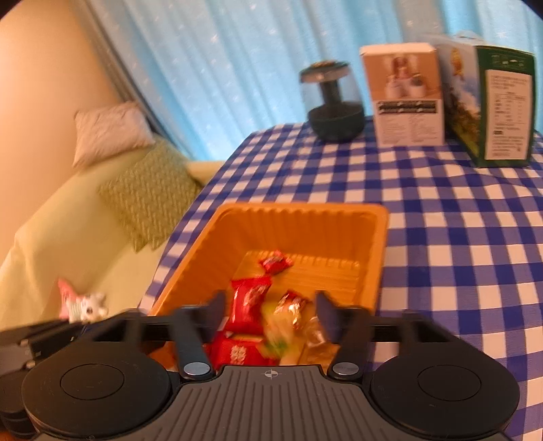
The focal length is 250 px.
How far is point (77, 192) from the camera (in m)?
0.91
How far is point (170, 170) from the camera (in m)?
1.09
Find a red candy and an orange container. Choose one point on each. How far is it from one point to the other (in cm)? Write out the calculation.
Red candy: pixel (278, 262), depth ~ 29.9 cm
Orange container: pixel (336, 244), depth ~ 28.0 cm
Offset across the image ~ 6.9 cm
Depth offset = 29.9 - 28.0 = 1.9 cm
Distance = sqrt(offset across the image**2 + depth offset**2) = sqrt(6.9**2 + 1.9**2) = 7.2 cm
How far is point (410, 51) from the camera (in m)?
0.28
